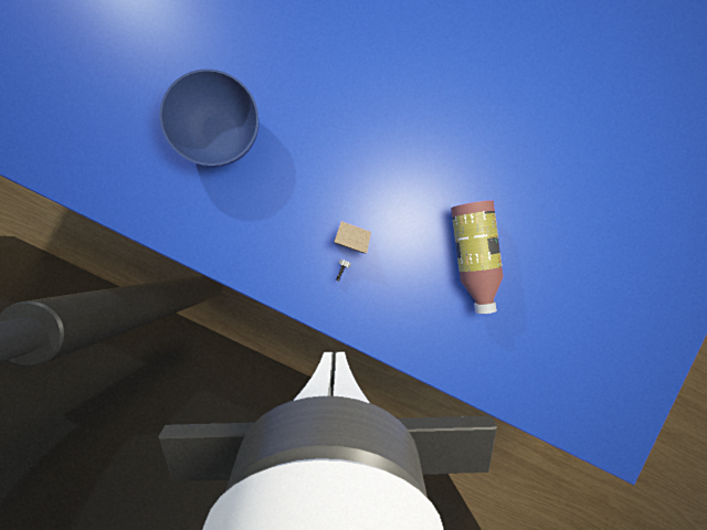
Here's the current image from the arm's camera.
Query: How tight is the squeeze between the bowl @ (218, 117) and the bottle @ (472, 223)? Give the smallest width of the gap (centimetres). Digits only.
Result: 29.3
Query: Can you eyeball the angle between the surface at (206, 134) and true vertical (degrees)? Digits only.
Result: 87
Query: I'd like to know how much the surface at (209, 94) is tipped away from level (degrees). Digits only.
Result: 52
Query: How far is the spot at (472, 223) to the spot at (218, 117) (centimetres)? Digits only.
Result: 39.5
